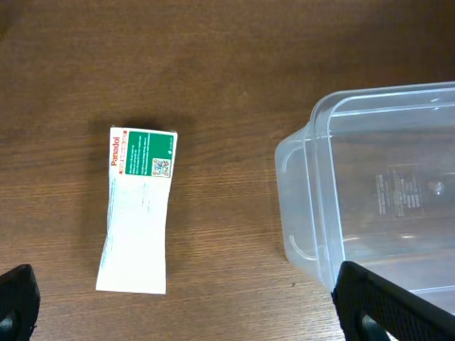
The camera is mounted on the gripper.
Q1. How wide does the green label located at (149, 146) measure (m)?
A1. ~0.034 m

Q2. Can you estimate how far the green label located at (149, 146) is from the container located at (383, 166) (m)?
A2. ~0.210 m

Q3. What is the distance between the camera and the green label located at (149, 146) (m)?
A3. ~0.233 m

